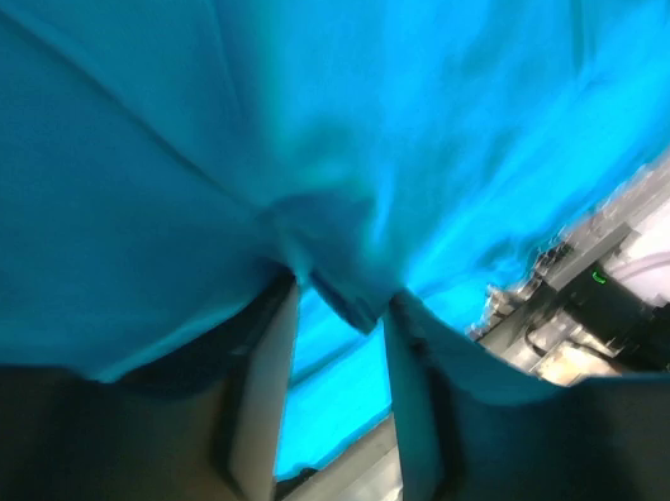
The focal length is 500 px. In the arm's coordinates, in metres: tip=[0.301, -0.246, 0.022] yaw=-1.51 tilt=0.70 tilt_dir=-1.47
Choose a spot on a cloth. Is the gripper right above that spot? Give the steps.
Cloth: at (190, 103)
Going straight down, the gripper lands at: (331, 282)
Offset right in the image ≈ -0.026 m
Offset up in the image ≈ 0.071 m
Image right, in the arm's axes = (cos(yaw), sin(yaw)) = (cos(-1.51), sin(-1.51)) = (0.061, -0.998)
Image up, in the arm's axes = (-sin(yaw), cos(yaw)) = (0.998, 0.061)
Move = offset right * image right + offset up * image up = -0.026 * (0.061, -0.998) + 0.071 * (0.998, 0.061) = (0.069, 0.030) m
Target = tip + move = (0.301, -0.246) + (0.069, 0.030) = (0.370, -0.216) m
Length of the move = sqrt(0.069^2 + 0.030^2) = 0.075 m
Lined up (within 0.02 m)? 0.075 >= 0.02, so no
